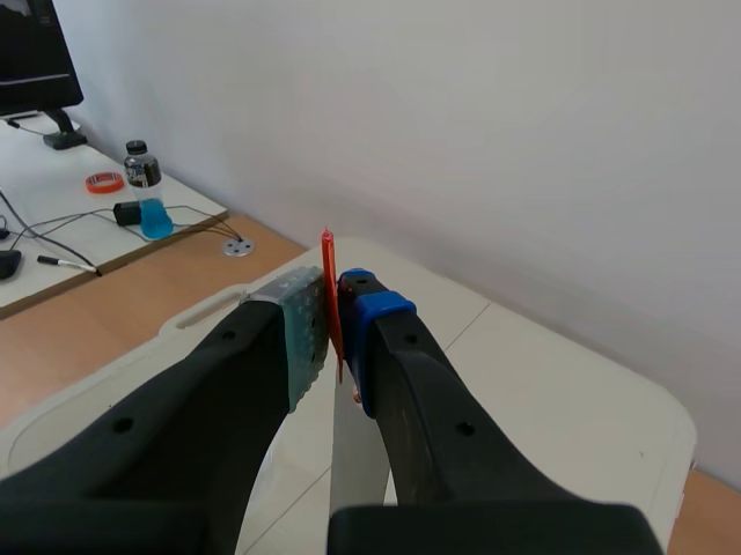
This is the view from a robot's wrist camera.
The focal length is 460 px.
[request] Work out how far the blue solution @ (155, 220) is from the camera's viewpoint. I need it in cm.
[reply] Its depth is about 105.8 cm.
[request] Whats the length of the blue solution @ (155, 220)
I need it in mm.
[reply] 92 mm, roughly.
